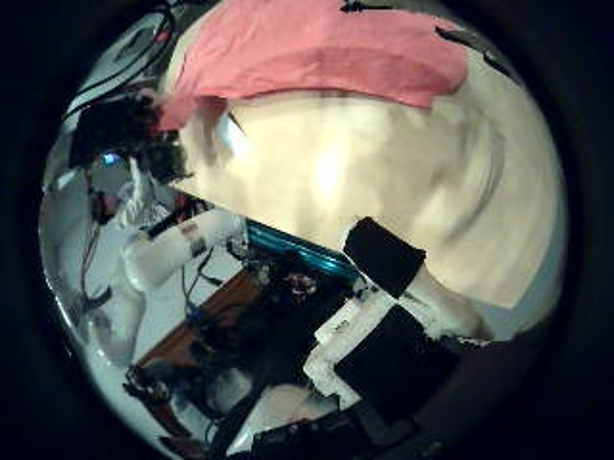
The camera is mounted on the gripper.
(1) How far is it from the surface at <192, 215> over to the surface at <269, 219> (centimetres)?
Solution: 165.0 cm
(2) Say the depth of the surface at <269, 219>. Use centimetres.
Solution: 29.1 cm
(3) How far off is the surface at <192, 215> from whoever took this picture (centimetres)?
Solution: 142.3 cm
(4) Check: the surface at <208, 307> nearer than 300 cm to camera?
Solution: yes
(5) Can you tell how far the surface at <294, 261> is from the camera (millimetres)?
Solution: 387 mm
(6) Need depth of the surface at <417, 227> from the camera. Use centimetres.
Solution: 16.5 cm
